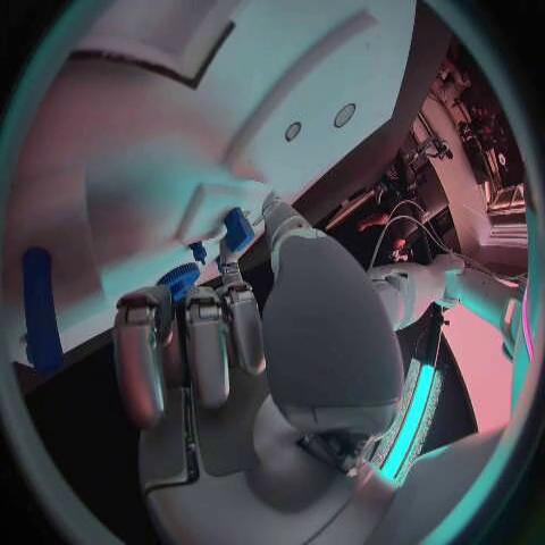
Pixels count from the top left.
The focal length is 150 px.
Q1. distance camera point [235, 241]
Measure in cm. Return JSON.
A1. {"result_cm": 12}

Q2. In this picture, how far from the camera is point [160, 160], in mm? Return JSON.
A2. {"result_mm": 55}

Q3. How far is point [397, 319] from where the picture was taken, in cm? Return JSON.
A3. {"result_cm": 20}

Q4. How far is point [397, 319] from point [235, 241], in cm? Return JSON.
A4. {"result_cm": 27}

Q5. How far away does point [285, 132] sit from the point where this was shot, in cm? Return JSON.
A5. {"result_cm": 8}

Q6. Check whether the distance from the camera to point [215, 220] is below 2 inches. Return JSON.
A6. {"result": false}

